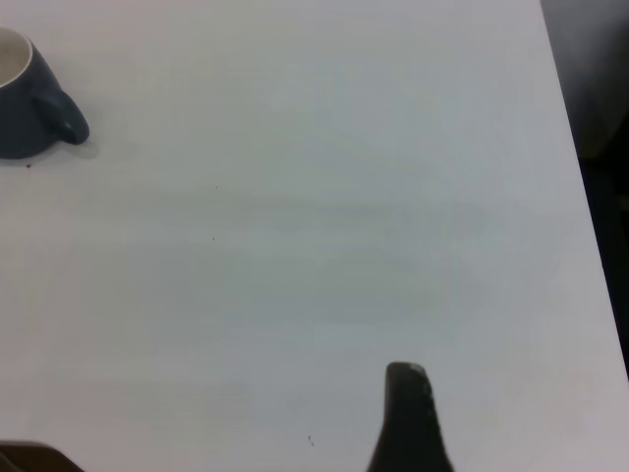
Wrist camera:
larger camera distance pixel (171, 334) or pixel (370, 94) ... Pixel (370, 94)
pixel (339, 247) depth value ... 52.9 cm
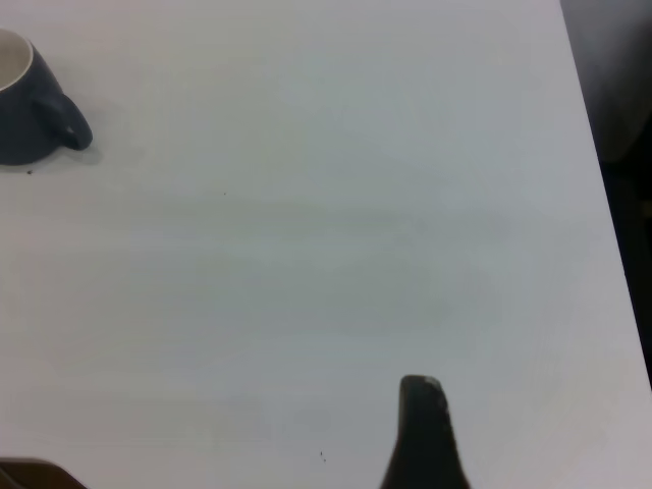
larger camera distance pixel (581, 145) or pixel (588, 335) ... Pixel (581, 145)
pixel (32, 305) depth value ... 49.7 cm
